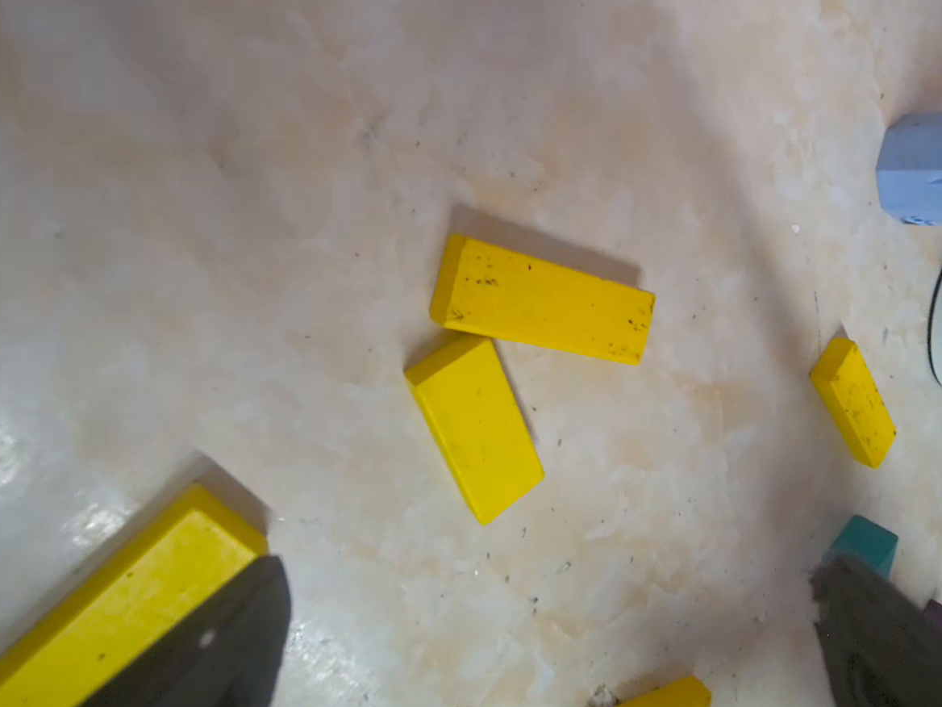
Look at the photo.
1. how far the yellow bar at (x=508, y=295) from gripper fingers
Tell me briefly.
108 millimeters away.
2. Robot, how far are your fingertips from the teal block at (x=863, y=537)? Tell me briefly.
352 millimeters, roughly.
